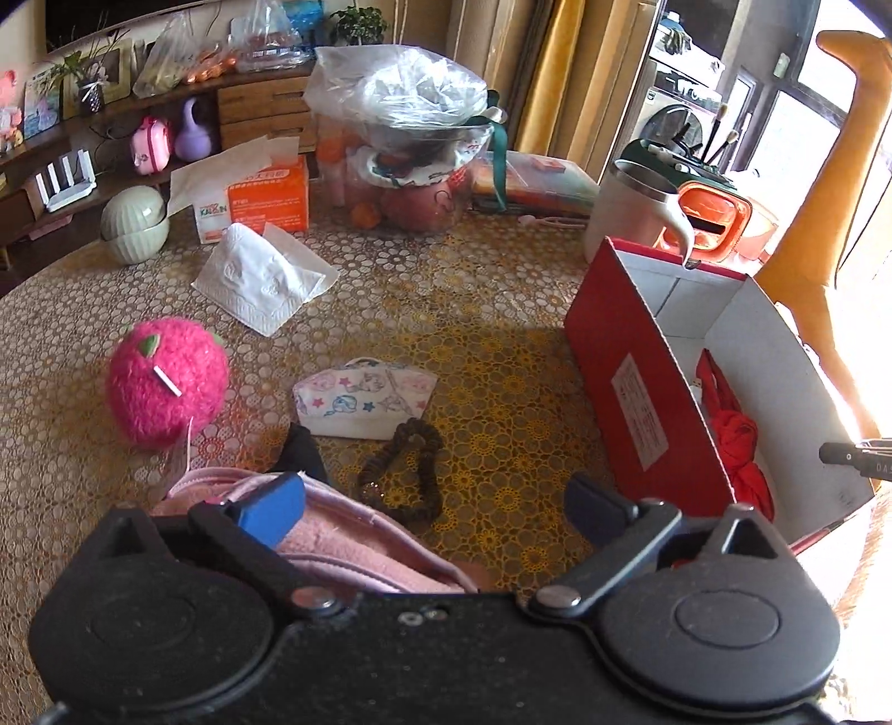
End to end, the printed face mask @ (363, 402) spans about 103 mm.
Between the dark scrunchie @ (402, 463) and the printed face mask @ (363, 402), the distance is 56 mm.
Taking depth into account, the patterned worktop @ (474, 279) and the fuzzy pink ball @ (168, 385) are 311 mm apart.
